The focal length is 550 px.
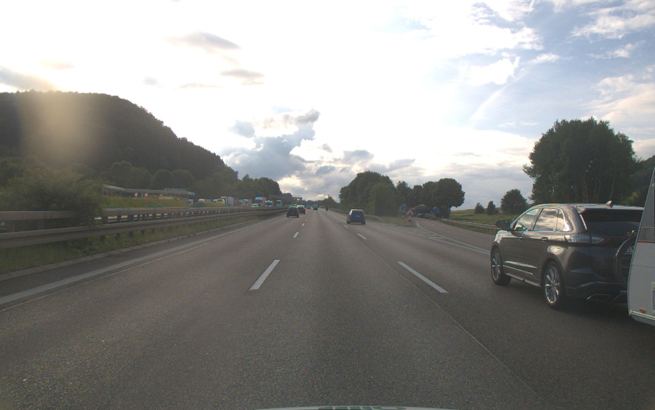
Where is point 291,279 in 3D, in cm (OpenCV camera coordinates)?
(-87, 157, 1164)

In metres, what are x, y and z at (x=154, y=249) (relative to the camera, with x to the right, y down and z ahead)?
(-6.08, 1.54, 18.80)

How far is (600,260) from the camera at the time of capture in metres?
7.57

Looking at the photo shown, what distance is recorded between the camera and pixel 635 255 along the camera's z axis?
6940 mm

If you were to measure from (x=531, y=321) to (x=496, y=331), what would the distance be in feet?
3.31

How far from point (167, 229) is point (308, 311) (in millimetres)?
18137

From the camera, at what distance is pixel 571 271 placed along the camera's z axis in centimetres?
837

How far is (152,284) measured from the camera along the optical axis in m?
10.8

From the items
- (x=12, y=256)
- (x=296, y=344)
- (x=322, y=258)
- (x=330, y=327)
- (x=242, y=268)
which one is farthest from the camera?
(x=322, y=258)

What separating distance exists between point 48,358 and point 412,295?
19.6ft

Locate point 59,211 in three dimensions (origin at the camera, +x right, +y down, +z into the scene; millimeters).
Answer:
(-6971, 230, 14041)

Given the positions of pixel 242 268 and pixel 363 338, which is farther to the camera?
pixel 242 268

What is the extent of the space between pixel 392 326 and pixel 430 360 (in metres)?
1.55

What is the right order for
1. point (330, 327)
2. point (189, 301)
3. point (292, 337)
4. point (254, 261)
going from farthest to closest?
point (254, 261) > point (189, 301) > point (330, 327) > point (292, 337)

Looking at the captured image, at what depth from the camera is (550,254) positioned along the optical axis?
9084 mm

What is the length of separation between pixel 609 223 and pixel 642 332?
4.69 ft

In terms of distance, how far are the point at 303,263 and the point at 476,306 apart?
6.99m

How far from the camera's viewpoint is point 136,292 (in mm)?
9672

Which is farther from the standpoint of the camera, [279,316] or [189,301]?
[189,301]

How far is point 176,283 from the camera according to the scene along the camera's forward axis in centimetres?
1097

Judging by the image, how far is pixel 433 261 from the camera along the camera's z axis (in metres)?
16.5

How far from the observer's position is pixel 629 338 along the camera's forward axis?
264 inches

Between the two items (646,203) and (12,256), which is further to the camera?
(12,256)
